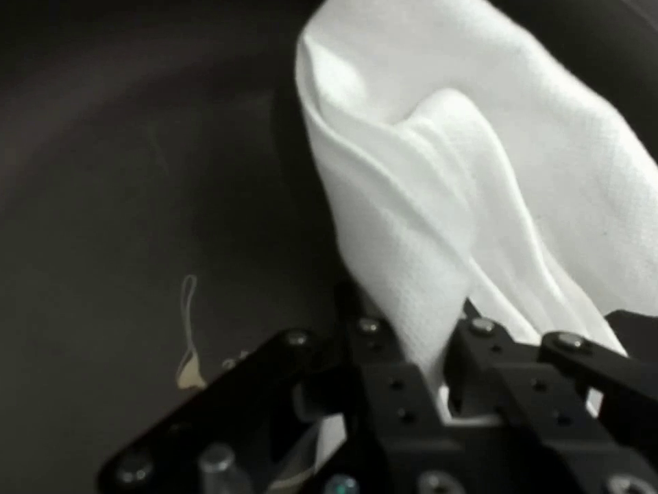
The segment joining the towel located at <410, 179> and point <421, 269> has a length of 2.4 centimetres.
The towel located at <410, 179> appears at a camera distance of 13.4 centimetres.
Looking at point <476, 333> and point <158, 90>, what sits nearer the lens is point <476, 333>.
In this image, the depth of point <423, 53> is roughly 14.4 centimetres.
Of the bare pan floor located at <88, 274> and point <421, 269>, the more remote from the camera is the bare pan floor located at <88, 274>.
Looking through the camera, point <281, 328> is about 18.8 centimetres away.
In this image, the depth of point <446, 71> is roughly 14.6 centimetres.
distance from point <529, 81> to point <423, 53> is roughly 3.0 centimetres
